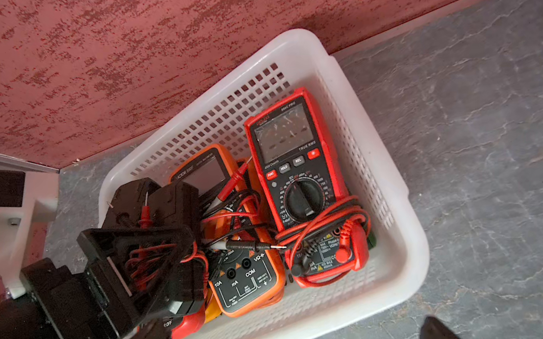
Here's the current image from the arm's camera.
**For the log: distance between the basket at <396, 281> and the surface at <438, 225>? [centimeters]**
12.0

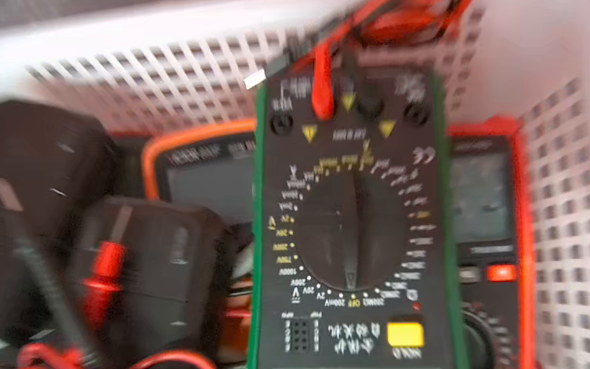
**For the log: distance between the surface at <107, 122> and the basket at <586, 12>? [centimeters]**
27.6

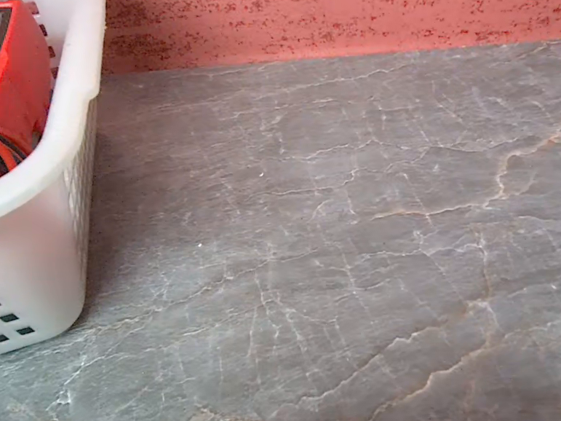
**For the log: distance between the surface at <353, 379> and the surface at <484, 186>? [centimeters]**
14.1

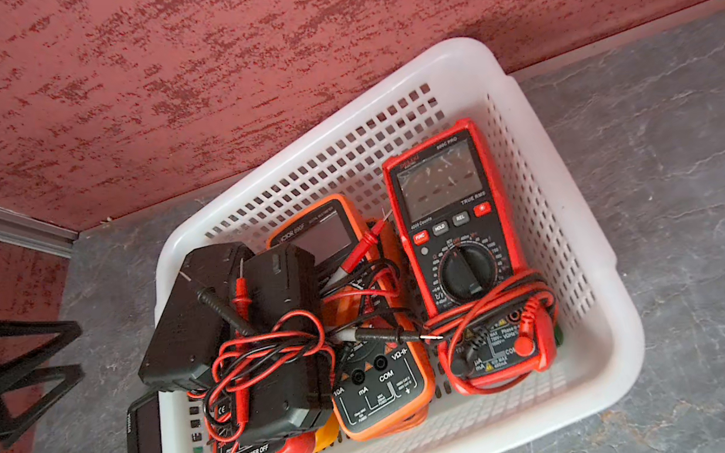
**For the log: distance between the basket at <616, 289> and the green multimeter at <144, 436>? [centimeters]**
50.0

